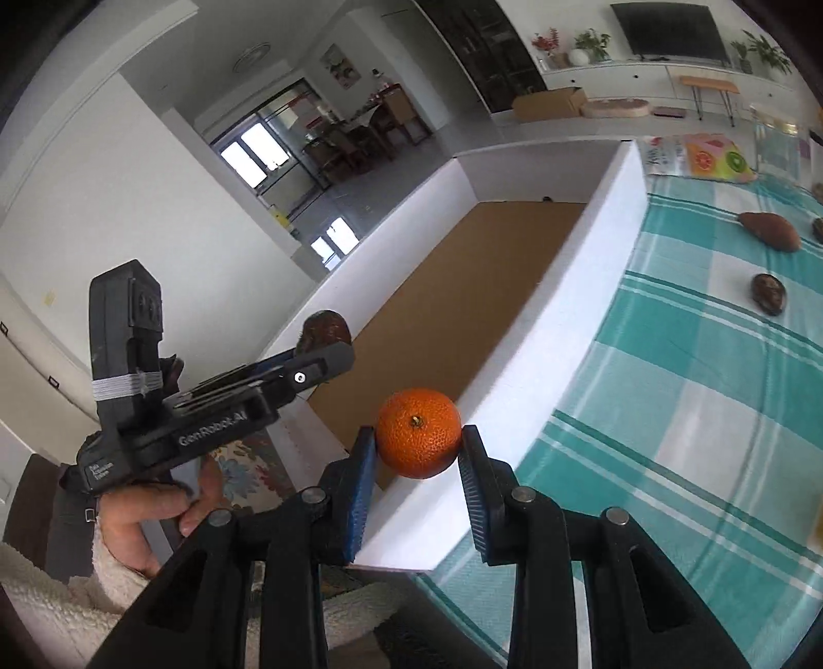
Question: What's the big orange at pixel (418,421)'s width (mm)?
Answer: About 31mm

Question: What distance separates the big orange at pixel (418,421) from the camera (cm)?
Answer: About 10.9cm

